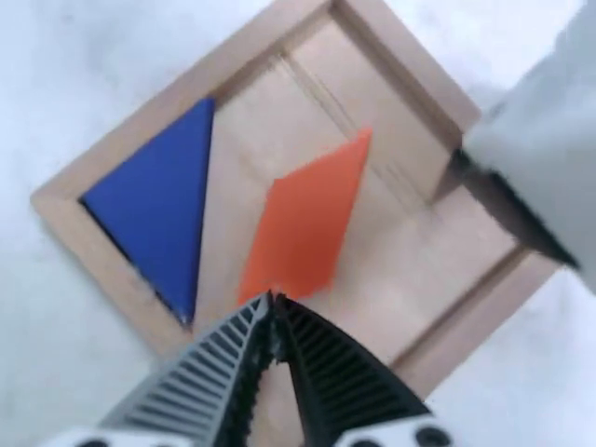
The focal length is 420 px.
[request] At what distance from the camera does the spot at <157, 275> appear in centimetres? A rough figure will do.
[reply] ~13 centimetres
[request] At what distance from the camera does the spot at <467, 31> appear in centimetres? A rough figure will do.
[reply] ~14 centimetres
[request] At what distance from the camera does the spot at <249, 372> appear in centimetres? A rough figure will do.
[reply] ~10 centimetres
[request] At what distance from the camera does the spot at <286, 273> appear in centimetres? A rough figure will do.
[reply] ~13 centimetres
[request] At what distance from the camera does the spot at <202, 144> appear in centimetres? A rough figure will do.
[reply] ~13 centimetres
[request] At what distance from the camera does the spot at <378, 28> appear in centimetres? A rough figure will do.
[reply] ~13 centimetres
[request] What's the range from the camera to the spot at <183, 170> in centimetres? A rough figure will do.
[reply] ~13 centimetres
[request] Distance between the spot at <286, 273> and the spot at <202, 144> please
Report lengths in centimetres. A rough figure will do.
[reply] ~5 centimetres
